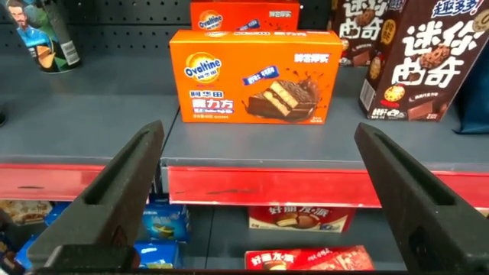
### Can you estimate how long the orange cake box at pixel x=255, y=76 is? Roughly is fine.
about 167 millimeters

### Edge to edge, how wide is the orange cake box at pixel x=255, y=76? Roughly is fine.
about 97 millimeters

